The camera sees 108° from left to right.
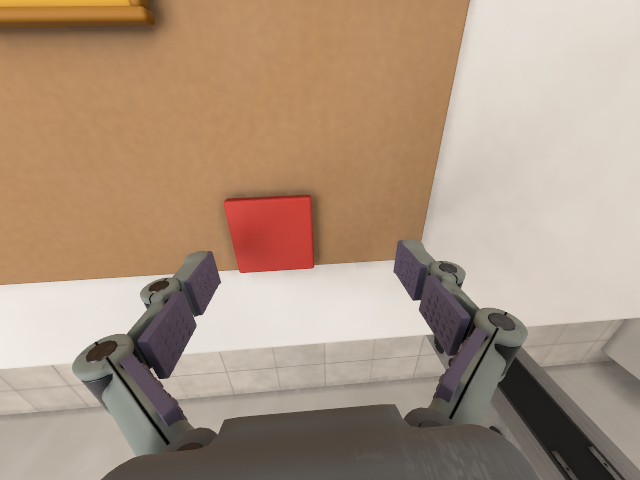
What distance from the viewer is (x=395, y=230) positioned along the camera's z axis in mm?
169

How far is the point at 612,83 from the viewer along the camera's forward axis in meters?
0.14

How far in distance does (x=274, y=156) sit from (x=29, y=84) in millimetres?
123

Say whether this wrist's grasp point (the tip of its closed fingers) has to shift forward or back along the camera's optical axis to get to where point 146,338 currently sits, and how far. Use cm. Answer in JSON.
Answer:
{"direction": "back", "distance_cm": 6.0}

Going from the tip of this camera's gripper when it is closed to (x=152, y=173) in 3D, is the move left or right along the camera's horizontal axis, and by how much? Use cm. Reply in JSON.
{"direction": "left", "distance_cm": 9.3}

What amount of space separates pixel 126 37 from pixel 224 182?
77mm

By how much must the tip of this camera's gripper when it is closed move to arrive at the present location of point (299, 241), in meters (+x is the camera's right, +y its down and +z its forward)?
(-0.007, -0.011, 0.020)

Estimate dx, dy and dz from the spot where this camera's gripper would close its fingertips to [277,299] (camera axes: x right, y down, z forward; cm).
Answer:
(-2.9, 3.8, 5.8)

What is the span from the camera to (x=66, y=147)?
5.11 inches

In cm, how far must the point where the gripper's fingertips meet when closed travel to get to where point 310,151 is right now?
6.6

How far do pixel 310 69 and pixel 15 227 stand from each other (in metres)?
0.21

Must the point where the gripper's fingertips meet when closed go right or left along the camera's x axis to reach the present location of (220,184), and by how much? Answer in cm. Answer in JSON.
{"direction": "left", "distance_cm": 5.5}

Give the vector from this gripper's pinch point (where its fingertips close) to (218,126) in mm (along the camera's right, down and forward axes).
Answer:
(-50, -76, -9)

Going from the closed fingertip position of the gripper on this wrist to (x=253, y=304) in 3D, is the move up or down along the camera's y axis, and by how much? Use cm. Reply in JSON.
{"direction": "down", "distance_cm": 4.3}

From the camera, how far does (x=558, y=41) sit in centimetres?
12.6

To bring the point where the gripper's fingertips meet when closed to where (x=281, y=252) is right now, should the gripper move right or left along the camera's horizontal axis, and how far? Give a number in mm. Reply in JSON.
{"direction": "left", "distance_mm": 20}

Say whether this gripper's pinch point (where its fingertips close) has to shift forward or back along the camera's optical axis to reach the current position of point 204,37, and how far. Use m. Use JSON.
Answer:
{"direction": "back", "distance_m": 0.027}

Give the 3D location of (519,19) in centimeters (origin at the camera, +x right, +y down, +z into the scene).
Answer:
(10.4, -11.5, 12.1)

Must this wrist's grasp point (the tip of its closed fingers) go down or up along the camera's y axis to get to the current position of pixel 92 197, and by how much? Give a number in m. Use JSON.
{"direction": "up", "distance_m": 0.039}

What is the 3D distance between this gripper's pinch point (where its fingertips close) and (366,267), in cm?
6.7
